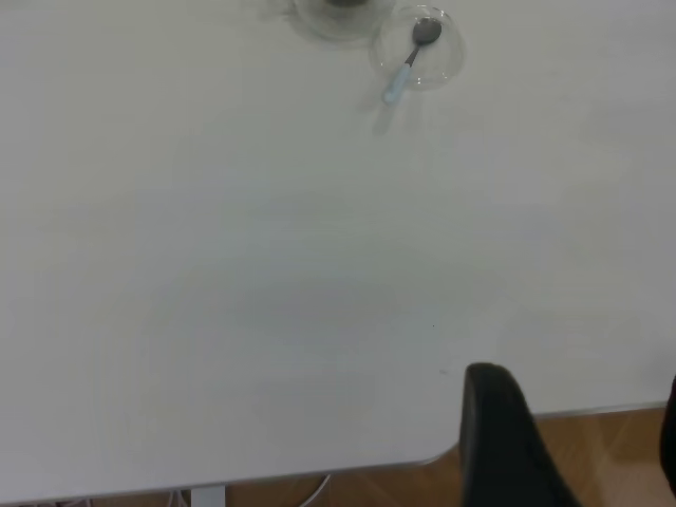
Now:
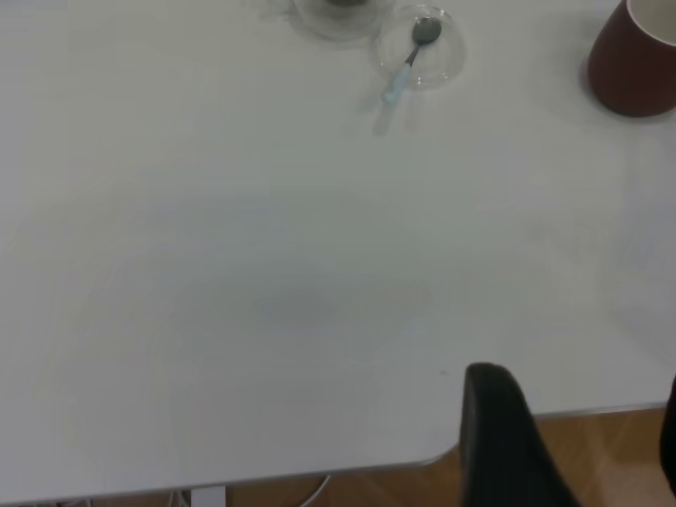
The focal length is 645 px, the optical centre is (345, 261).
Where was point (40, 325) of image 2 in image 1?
[42, 325]
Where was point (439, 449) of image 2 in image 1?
[440, 448]
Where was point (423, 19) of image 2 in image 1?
[422, 19]
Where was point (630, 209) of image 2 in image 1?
[629, 209]
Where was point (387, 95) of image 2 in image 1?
[387, 95]
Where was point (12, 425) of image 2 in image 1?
[13, 425]
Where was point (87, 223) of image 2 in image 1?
[88, 223]
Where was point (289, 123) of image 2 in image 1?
[290, 123]
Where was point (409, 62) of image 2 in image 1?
[409, 63]
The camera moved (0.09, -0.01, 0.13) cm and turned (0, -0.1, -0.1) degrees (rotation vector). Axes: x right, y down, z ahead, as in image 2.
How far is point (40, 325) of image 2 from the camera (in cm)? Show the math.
Same point in image 1: (42, 325)
Lens distortion: small
With the camera's turn undone = (42, 325) rotated by (0, 0.1, 0.1) degrees = (43, 324)
Shift in x = 43 - 40 = 3 px, too small to triangulate
Depth by eye ≈ 48.7 cm
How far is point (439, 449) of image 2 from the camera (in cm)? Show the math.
Same point in image 1: (440, 448)
Lens distortion: small
With the camera's turn undone = (440, 448) rotated by (0, 0.1, 0.1) degrees = (441, 448)
Shift in x = 441 - 439 = 2 px, too small to triangulate
Depth by eye ≈ 45.9 cm
